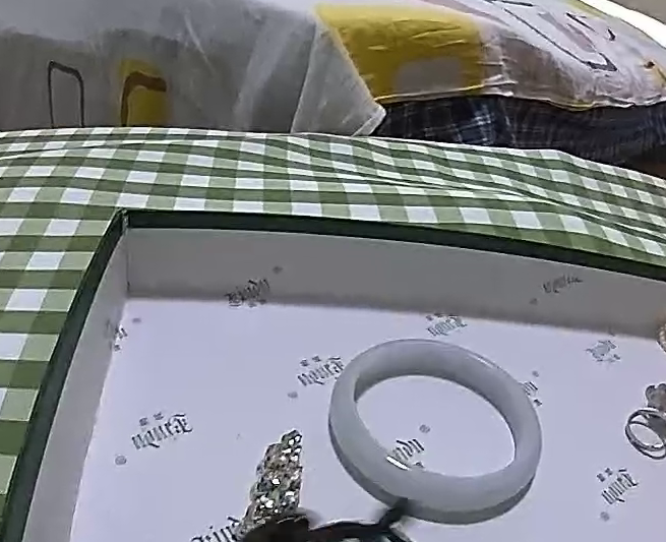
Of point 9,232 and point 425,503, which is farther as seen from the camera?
point 9,232

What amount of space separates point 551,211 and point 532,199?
1.5cm

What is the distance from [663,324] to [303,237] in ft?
0.56

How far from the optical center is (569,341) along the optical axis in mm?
249

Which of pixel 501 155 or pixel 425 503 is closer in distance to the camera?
pixel 425 503

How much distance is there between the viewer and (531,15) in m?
0.98

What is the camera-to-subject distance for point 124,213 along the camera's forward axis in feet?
0.71

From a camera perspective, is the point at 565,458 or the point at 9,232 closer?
the point at 565,458

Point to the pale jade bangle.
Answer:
[433, 437]

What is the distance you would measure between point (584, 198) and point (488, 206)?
15.9 cm

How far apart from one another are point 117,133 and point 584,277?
33.8cm

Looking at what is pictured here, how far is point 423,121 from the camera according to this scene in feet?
1.93

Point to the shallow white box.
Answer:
[177, 244]

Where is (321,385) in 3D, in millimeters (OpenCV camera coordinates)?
(-4, 38, 204)

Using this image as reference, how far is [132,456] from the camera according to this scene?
0.547ft

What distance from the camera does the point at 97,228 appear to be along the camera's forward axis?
276mm

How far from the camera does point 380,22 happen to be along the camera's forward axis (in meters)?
0.51

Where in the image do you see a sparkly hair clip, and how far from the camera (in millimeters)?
(279, 483), 160 millimeters

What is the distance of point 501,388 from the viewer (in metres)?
0.20

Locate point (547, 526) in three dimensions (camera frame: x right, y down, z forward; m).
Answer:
(0.066, 0.073, 0.167)
